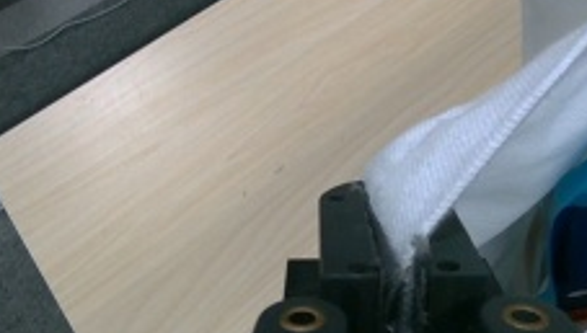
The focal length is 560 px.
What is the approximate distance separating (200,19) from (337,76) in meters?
0.157

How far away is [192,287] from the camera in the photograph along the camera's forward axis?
0.399 m

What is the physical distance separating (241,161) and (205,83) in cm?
9.4

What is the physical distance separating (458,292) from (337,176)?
1.162 feet

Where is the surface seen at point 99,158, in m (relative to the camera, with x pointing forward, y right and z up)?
(0.479, -0.160, 0.006)

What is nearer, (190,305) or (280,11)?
(190,305)

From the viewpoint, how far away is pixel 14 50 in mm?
1633

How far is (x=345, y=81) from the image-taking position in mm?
481

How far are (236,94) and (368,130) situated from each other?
0.122m

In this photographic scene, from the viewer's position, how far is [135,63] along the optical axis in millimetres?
534

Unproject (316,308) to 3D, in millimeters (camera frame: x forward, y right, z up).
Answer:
(73, 3, -19)

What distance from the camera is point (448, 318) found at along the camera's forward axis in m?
0.077

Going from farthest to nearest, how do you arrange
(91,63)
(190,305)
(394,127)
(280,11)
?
(91,63), (280,11), (394,127), (190,305)

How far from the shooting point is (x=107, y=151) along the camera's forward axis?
482mm

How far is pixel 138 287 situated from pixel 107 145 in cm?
13.8

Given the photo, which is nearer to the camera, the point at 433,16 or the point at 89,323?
the point at 89,323

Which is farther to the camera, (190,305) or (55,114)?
(55,114)

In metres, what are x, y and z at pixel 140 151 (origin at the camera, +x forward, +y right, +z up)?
(0.476, -0.125, 0.012)

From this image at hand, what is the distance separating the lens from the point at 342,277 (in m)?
0.079

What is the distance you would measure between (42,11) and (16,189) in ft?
4.609

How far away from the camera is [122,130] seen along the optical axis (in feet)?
1.611

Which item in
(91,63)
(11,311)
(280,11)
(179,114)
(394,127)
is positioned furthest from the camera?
(91,63)

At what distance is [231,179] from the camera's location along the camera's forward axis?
444 mm
